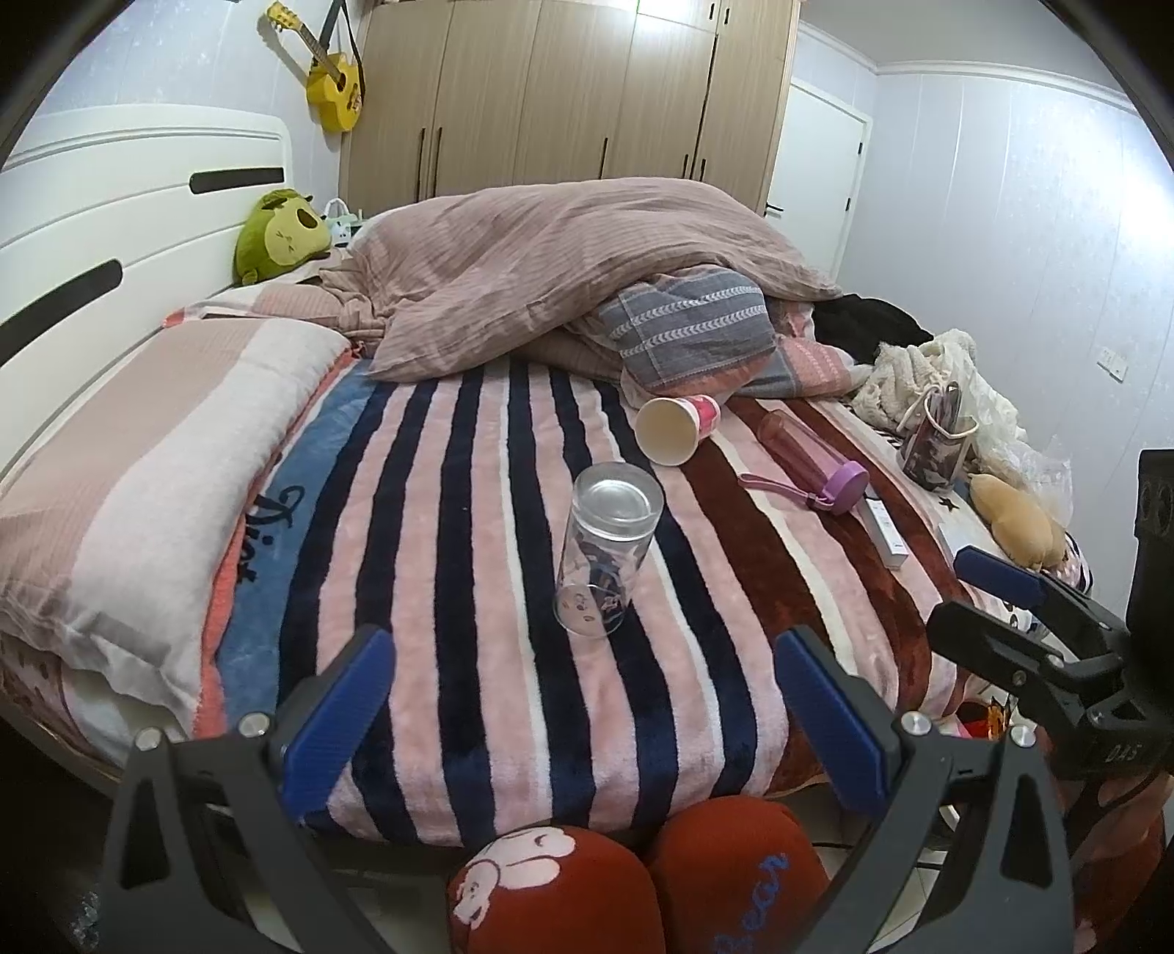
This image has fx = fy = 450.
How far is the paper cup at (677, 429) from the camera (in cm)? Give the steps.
Physical size ≈ 8.0 cm
Endpoints: (675, 398), (680, 465)
Size in the image = sqrt((680 - 675)^2 + (465 - 398)^2) = 67 px
Distance = focal length * physical size / size in the image = 450 * 8.0 / 67 = 53.7 cm
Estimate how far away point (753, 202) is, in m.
1.910
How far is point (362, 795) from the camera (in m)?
0.236
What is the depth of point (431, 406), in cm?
58.9
